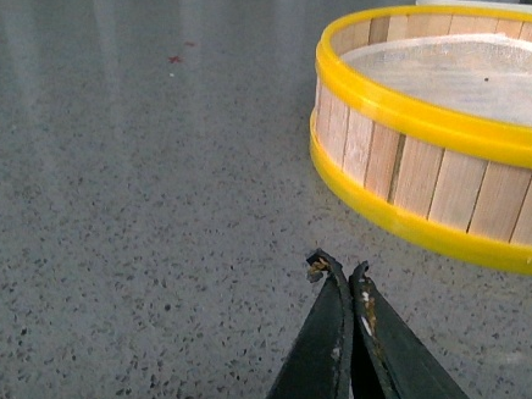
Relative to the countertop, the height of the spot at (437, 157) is 46 millimetres.
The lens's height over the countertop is 141 millimetres.
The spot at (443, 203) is 26 millimetres above the countertop.
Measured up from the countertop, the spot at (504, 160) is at 53 millimetres.
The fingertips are 69 millimetres off the countertop.
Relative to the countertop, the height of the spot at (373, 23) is 58 millimetres.
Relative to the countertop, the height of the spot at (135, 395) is 0 millimetres.
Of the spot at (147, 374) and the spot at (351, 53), the spot at (351, 53) is higher.
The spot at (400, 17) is 59 millimetres above the countertop.
